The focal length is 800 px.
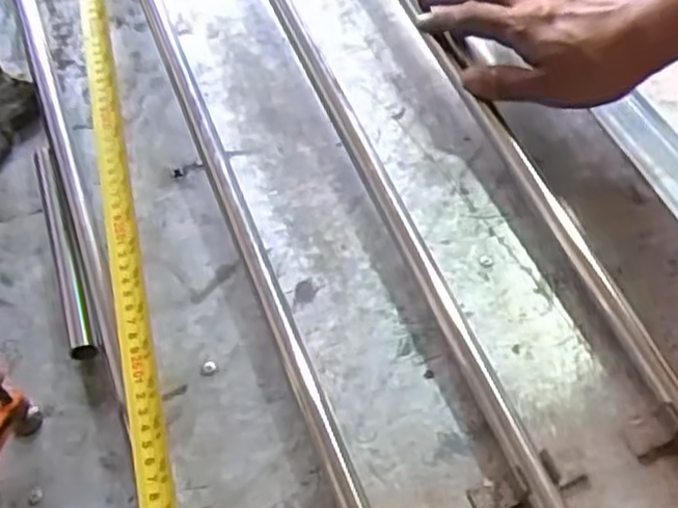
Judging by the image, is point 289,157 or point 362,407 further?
point 289,157

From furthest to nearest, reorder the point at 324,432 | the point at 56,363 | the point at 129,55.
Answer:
1. the point at 129,55
2. the point at 56,363
3. the point at 324,432

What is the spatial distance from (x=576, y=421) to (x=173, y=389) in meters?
0.25

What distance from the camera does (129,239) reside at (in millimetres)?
517

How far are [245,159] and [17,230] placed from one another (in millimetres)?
171

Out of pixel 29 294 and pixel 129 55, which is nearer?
pixel 29 294

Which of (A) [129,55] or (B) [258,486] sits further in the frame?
(A) [129,55]

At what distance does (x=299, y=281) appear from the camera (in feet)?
1.78

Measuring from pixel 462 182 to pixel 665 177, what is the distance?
4.050ft

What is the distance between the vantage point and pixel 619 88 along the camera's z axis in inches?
21.46

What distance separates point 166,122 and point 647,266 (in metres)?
0.37

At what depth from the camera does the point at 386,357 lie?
50.7cm

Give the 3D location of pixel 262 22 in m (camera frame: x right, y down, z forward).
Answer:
(-0.066, -0.199, 0.691)

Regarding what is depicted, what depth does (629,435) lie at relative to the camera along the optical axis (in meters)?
0.47

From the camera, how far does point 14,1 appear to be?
708 mm

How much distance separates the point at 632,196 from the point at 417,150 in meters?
0.16

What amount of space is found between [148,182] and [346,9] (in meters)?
0.23

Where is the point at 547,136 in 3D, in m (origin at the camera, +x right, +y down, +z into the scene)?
(0.160, -0.090, 0.610)

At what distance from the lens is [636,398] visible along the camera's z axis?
0.48 m

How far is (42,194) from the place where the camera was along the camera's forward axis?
583mm

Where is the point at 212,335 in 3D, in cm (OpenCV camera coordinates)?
(-8.3, 5.3, 52.3)

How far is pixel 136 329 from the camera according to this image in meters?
0.48

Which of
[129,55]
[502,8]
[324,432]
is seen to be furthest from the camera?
[129,55]
